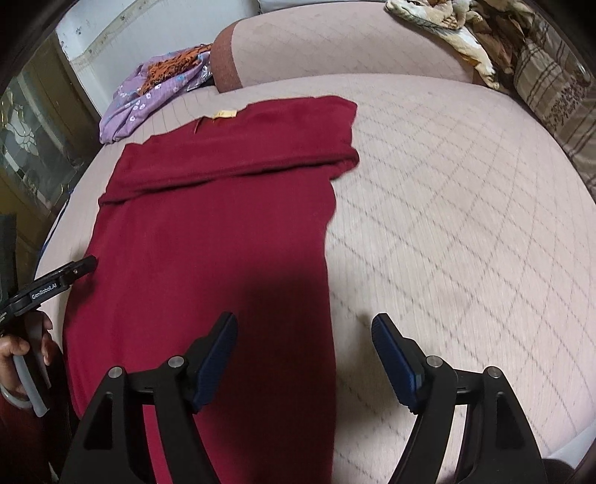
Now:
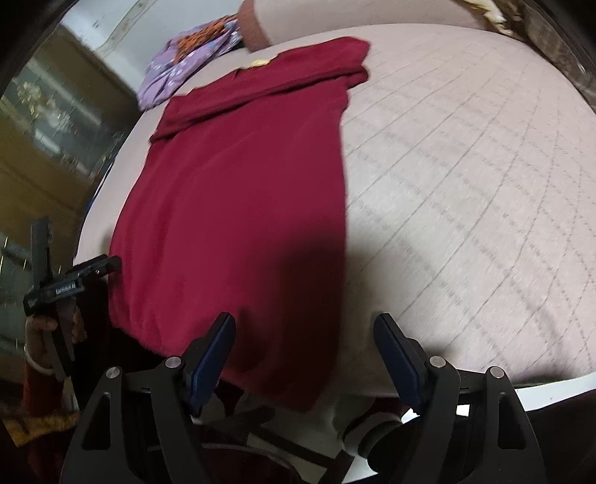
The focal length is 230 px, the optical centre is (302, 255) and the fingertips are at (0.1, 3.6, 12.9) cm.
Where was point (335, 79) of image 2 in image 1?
[319, 167]
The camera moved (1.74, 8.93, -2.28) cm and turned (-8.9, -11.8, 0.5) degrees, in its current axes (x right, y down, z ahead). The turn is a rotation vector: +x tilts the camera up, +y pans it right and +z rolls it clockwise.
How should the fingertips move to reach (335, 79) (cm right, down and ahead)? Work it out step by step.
In image 1: (319, 167)
Lens distortion: too large to triangulate
Depth ≈ 21.5 cm
Right of the camera ≈ 3.9 cm
Down from the camera ≈ -21.3 cm
From the fingertips = (right, down, depth) - fingertips = (3.9, -21.3, 21.5) - (0.1, 3.6, 12.9) = (3.8, -24.9, 8.6) cm
Is that point where the fingertips would close? no
